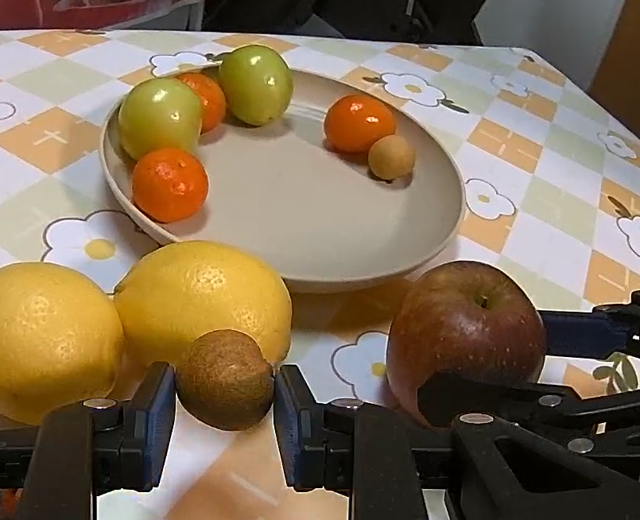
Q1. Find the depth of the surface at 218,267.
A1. Approx. 20.4 centimetres

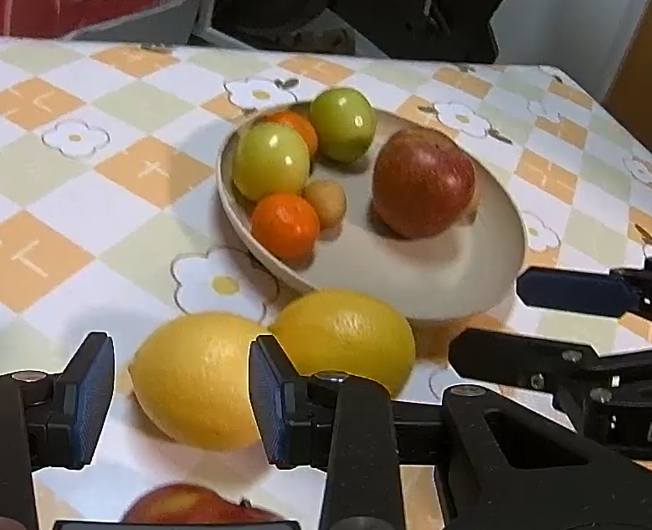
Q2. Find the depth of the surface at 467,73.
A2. Approx. 61.7 centimetres

